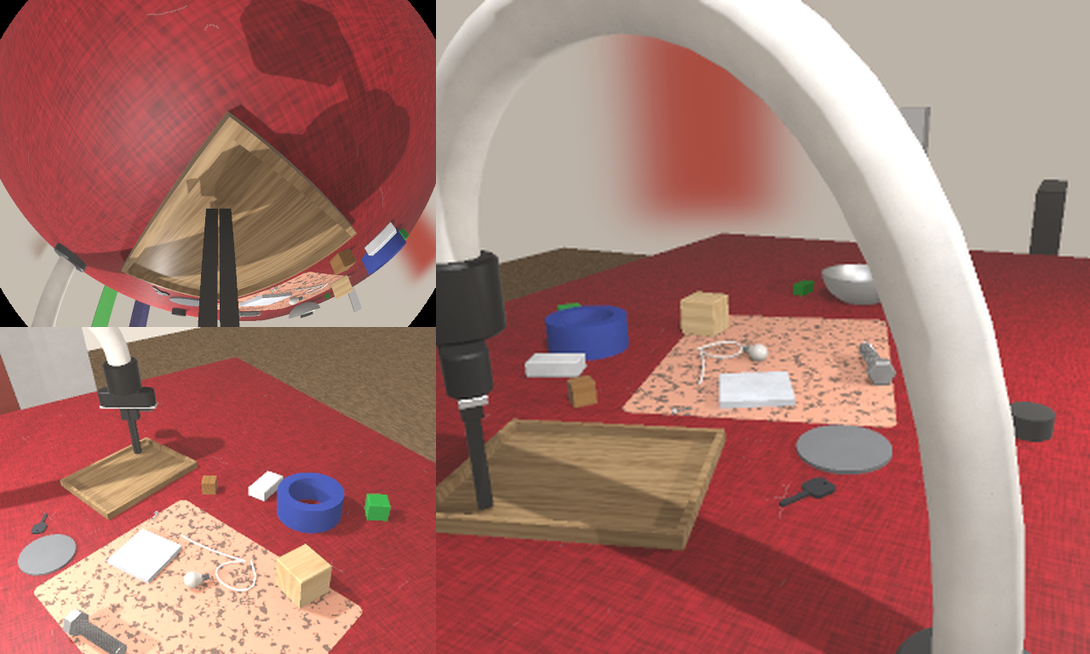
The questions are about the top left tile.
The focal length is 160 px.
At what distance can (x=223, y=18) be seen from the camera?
0.159 ft

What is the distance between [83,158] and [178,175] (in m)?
0.074

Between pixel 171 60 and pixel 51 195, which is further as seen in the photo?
pixel 51 195

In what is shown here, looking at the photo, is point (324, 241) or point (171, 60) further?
point (324, 241)

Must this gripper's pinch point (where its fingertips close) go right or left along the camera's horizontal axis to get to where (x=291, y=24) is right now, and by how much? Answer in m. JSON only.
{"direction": "right", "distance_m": 0.035}

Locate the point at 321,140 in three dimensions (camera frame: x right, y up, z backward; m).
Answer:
(0.059, 0.013, -0.075)

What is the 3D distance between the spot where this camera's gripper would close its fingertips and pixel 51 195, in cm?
19.6

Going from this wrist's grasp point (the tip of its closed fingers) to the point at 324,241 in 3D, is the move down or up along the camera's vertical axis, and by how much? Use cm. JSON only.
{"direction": "down", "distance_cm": 5.1}

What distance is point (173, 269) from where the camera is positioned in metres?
0.146

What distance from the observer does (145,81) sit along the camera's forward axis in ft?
0.204

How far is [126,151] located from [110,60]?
5.2cm

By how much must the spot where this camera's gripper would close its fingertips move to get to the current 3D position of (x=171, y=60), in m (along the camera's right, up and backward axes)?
(-0.021, 0.077, 0.034)

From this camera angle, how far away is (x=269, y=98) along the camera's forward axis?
66mm

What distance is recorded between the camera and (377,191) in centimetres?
9.7

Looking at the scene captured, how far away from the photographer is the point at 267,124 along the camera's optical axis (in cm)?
7.2

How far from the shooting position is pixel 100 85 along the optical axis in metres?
0.061

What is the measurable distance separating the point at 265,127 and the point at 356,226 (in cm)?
17.6

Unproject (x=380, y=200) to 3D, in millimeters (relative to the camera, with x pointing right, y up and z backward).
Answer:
(187, -43, -105)

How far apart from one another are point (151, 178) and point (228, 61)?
7.6 cm

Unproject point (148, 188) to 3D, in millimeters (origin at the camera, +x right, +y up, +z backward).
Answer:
(-44, -16, -92)

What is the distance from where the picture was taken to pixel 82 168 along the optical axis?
86 mm

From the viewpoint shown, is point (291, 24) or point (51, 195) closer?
point (291, 24)

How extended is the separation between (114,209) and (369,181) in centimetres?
21.9

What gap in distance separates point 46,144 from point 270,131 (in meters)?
0.176

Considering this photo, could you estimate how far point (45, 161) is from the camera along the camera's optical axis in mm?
83
